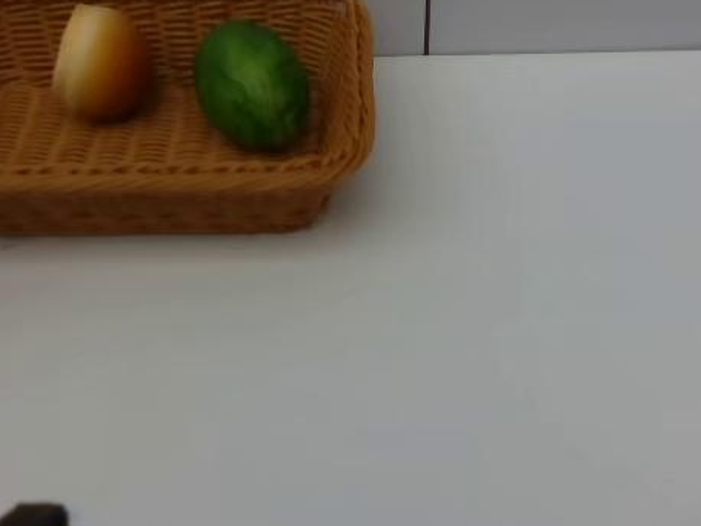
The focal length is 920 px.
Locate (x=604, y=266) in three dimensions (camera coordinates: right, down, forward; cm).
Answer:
(14.5, 0.2, 52.7)

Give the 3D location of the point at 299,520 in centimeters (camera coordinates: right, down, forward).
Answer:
(-2.3, 11.6, 41.2)

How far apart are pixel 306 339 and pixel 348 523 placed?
114mm

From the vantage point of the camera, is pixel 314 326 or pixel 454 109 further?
pixel 454 109

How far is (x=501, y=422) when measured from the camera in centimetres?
44.9

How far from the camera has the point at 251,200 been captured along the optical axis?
517mm

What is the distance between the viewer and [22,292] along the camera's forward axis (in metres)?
0.522

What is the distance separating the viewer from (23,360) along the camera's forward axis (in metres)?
0.486

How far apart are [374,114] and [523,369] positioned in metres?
0.169

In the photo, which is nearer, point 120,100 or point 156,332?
point 156,332

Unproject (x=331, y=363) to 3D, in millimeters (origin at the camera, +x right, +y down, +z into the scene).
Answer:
(-10, 52, 480)

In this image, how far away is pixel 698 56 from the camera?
68.6cm

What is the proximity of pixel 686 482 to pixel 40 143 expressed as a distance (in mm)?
437

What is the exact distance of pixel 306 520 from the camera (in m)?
0.412

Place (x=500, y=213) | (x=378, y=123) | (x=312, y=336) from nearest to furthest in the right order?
(x=312, y=336) → (x=500, y=213) → (x=378, y=123)

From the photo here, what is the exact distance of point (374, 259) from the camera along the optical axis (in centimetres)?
53.7

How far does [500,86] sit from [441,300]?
0.218 m

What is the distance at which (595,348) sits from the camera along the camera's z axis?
1.585 ft

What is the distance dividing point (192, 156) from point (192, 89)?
7.4 cm

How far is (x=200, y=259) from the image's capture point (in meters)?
0.540

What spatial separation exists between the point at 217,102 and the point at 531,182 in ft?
0.654

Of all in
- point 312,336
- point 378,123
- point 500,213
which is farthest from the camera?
point 378,123

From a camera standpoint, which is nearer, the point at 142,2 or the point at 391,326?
the point at 391,326
